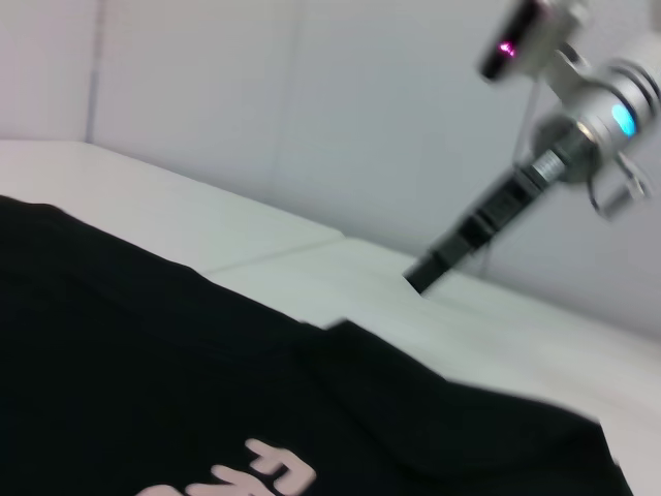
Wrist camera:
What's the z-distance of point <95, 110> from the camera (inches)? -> 44.4 inches, roughly.
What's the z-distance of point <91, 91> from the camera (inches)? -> 43.5 inches, roughly.
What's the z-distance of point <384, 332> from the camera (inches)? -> 23.7 inches, roughly.
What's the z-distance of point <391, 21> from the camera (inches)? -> 34.3 inches, roughly.
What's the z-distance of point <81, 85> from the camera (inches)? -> 42.7 inches, roughly.
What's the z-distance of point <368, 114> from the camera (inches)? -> 35.8 inches, roughly.
